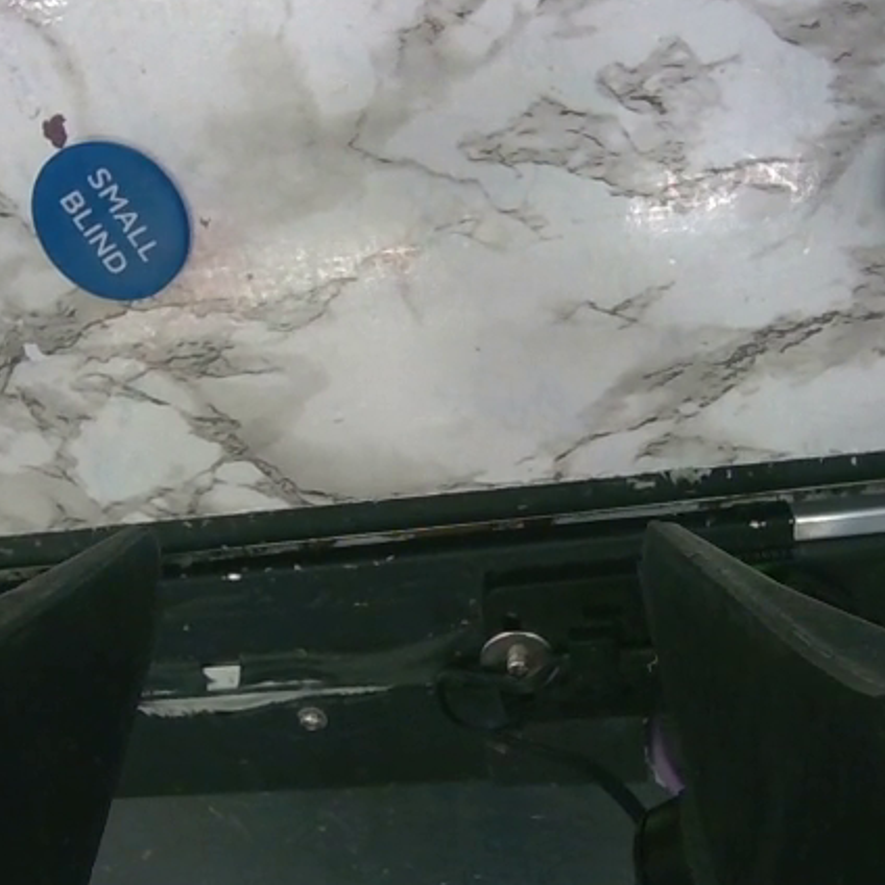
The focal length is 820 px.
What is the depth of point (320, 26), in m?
0.221
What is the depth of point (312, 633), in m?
0.332
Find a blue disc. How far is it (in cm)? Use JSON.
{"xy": [107, 211], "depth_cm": 24.9}
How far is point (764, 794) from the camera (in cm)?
9.5
